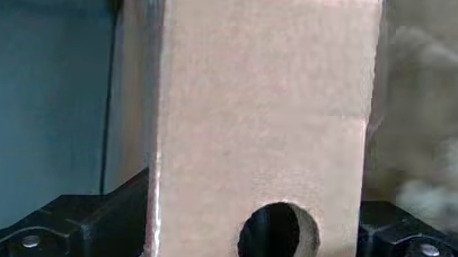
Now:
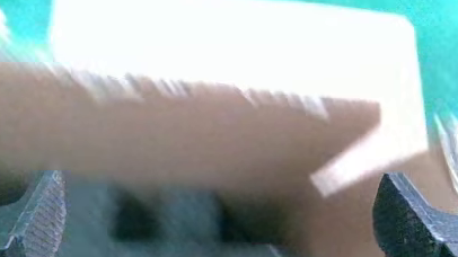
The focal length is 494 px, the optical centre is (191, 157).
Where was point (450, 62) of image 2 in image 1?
out of view
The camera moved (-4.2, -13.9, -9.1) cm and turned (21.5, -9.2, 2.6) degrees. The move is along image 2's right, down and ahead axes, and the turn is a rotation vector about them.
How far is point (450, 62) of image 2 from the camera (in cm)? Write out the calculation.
Match in image 1: out of view, so can't triangulate
Depth ≈ 50.8 cm
